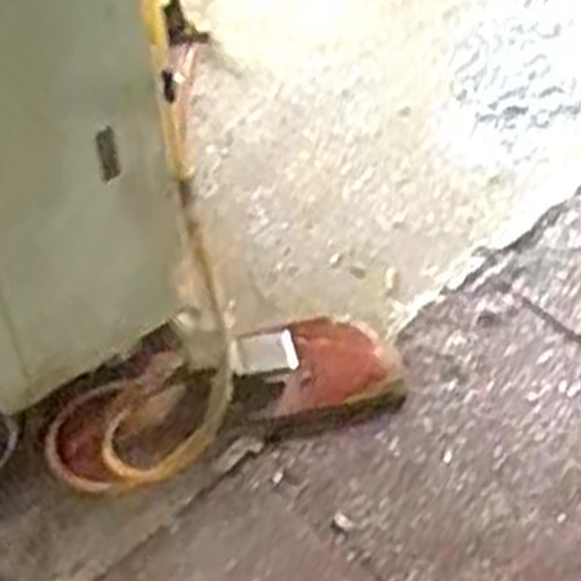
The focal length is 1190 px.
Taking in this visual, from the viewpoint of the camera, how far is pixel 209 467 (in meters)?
1.789

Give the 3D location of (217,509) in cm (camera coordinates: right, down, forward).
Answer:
(-10.8, 32.2, 174.8)

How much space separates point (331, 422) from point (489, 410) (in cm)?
24.8

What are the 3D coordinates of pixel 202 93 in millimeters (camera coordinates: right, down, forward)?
(-176, -394, 2360)

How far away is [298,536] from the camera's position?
1.712 metres

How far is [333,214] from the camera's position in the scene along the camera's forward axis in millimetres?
2134

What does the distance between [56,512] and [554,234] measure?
3.246 feet

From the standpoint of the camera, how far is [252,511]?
1.738 meters

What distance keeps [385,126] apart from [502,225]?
1.075 feet

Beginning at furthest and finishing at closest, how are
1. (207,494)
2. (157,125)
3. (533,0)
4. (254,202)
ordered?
(533,0), (254,202), (207,494), (157,125)

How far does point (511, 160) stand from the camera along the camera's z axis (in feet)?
7.415

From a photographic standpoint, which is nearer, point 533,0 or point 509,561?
point 509,561

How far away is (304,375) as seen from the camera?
184.3 centimetres

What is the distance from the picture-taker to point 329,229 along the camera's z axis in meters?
2.114

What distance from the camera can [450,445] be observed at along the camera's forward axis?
1.803m

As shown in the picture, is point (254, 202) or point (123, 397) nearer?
point (123, 397)

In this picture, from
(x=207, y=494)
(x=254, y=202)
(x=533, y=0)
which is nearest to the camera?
(x=207, y=494)

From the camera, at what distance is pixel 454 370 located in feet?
6.247

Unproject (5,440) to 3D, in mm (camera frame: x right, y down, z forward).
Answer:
(-429, 227, 1772)

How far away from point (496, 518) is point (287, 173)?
78.7 cm

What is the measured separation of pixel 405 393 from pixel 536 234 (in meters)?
0.476

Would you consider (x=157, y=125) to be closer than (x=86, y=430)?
Yes

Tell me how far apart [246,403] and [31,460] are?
1.103ft
